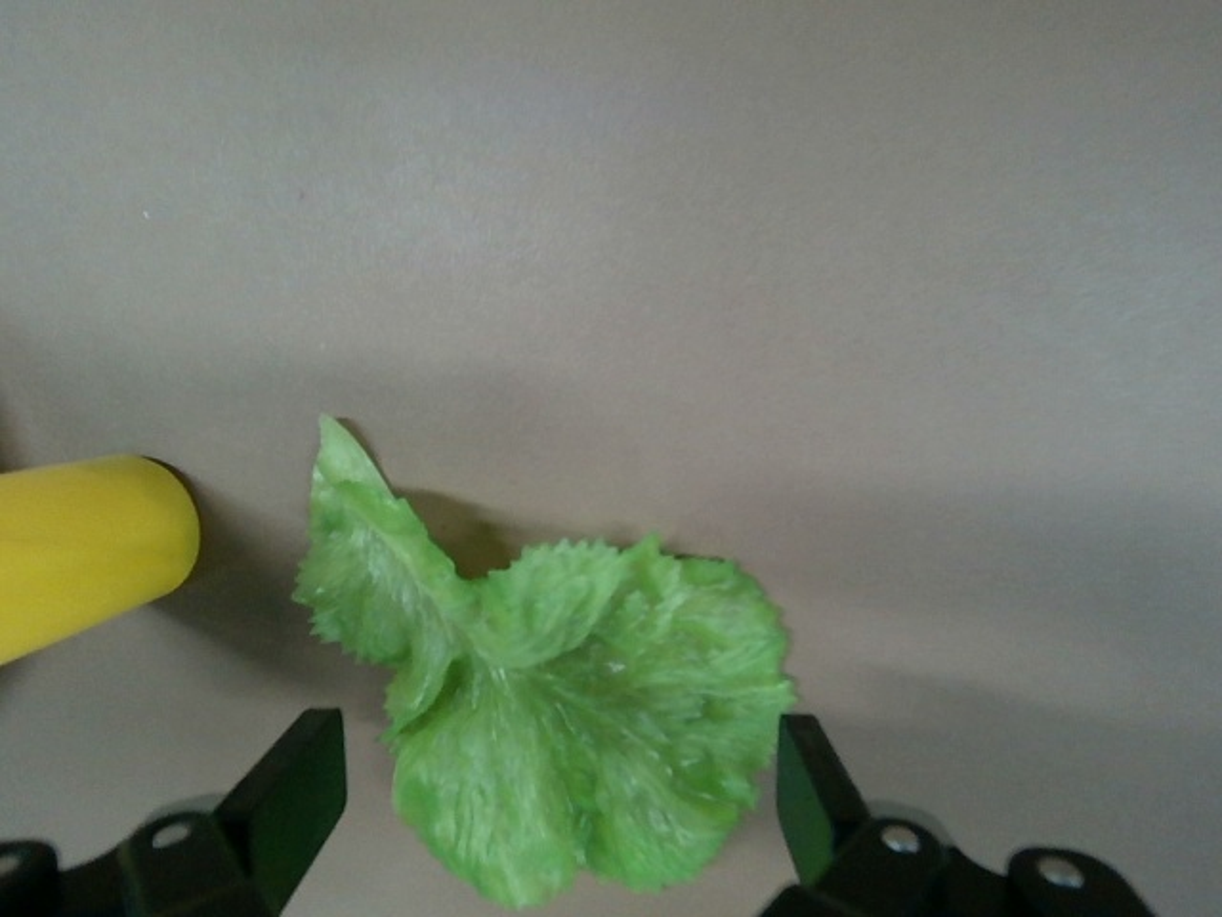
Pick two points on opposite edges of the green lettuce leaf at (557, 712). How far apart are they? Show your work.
Actual span ~ 14.1 cm
Endpoints: (312, 623), (755, 784)
Span in pixels = sqrt((755 - 312)**2 + (784 - 623)**2) = 471 px
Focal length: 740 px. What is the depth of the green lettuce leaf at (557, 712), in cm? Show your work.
Distance from the camera = focal length * actual span / span in pixels = 740 * 14.1 / 471 = 22.2 cm
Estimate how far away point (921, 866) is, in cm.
9.8
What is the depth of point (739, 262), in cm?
20.1
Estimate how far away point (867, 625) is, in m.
0.210
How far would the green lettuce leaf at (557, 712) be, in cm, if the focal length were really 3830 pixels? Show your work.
Distance from the camera = focal length * actual span / span in pixels = 3830 * 14.1 / 471 = 114.7 cm
